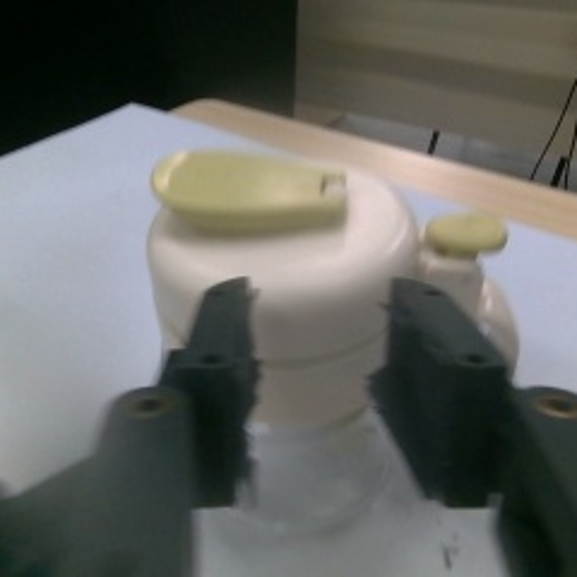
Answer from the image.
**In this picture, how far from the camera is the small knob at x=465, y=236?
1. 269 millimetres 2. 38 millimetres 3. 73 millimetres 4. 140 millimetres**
4. 140 millimetres

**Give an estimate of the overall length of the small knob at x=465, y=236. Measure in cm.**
2.1 centimetres

